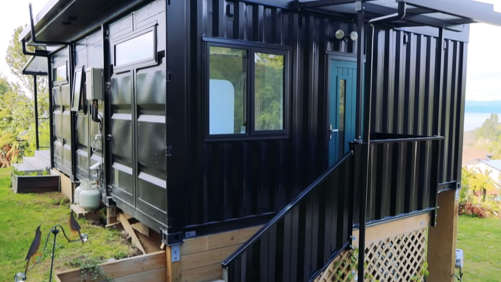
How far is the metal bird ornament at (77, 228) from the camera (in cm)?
385.2
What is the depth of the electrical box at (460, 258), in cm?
724.6
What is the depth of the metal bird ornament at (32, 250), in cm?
290.2
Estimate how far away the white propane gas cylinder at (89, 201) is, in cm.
567.2
